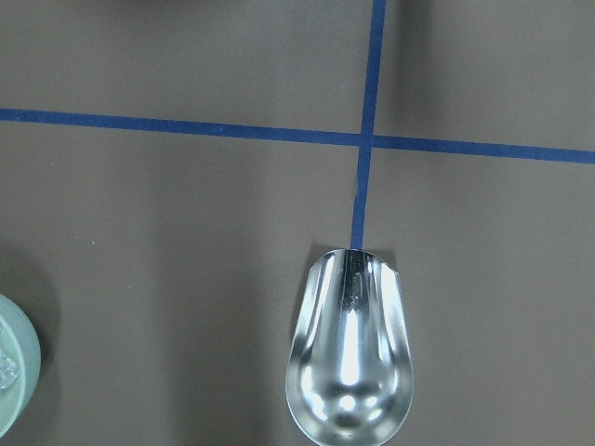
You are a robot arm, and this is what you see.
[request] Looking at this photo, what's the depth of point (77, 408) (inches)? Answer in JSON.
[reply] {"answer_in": 14.8}
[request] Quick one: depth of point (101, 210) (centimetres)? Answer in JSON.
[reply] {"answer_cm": 36.0}
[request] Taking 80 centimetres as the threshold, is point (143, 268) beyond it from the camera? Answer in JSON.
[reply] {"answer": false}
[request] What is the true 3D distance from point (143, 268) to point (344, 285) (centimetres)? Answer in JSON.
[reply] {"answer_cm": 16.9}
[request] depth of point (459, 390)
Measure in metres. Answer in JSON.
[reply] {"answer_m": 0.362}
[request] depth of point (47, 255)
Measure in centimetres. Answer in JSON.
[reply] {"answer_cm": 36.6}
